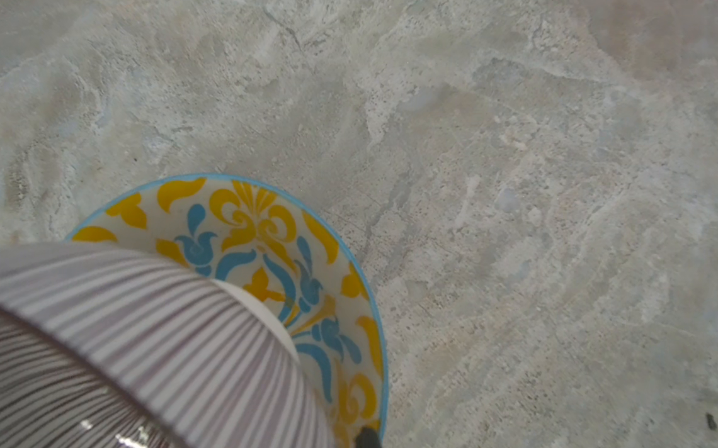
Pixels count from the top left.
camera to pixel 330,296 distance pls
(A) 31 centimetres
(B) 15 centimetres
B
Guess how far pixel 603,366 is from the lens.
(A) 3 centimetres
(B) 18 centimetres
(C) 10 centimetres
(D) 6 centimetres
B
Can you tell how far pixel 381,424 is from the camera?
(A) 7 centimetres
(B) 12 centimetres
B
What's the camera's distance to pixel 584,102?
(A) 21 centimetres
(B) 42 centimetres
A
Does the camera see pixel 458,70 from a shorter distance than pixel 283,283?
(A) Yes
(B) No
B
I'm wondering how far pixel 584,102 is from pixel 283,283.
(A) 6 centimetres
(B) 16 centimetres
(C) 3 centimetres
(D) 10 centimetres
B
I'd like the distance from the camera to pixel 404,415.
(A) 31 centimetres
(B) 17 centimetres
B
